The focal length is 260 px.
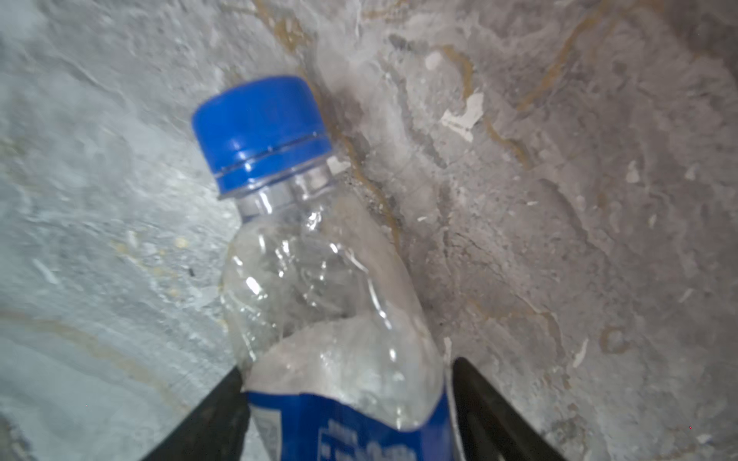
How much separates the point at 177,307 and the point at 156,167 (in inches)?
2.00

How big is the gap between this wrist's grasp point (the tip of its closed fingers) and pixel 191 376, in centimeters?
7.0

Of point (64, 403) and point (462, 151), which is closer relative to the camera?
point (462, 151)

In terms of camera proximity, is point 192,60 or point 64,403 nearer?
point 192,60

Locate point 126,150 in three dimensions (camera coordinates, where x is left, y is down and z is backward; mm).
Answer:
(75, -24, -86)

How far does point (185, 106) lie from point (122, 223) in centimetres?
4.7

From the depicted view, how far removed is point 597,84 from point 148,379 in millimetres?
196

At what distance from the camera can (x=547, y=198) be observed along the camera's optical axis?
0.291ft

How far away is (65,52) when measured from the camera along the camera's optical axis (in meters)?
0.078

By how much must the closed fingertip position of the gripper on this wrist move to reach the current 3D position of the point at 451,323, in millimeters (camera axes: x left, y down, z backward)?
(-41, -14, -8)

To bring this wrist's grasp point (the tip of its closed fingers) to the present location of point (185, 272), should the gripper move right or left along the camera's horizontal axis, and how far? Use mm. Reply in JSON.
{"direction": "left", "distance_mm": 62}

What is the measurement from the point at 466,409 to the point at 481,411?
0.034 ft

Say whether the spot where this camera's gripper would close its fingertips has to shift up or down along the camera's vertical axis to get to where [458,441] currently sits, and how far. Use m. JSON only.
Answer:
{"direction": "down", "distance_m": 0.025}

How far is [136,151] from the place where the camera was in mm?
86

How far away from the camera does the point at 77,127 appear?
8.4 cm

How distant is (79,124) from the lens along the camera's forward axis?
84 mm

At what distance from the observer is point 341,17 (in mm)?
75

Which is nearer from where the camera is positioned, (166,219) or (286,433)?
(286,433)

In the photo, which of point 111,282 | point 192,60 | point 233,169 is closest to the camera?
point 233,169

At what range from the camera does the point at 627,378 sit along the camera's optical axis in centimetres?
10.9

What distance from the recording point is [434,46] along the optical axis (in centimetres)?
7.7

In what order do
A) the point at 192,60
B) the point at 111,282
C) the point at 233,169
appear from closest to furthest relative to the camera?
the point at 233,169
the point at 192,60
the point at 111,282

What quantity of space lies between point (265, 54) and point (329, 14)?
2.2 centimetres

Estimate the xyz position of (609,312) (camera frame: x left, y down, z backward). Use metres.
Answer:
(-0.101, 0.031, -0.100)

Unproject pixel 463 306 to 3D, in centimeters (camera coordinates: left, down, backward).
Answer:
(-4.4, 2.9, -10.0)

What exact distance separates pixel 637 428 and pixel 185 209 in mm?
210

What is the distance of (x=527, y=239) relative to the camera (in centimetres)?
9.3
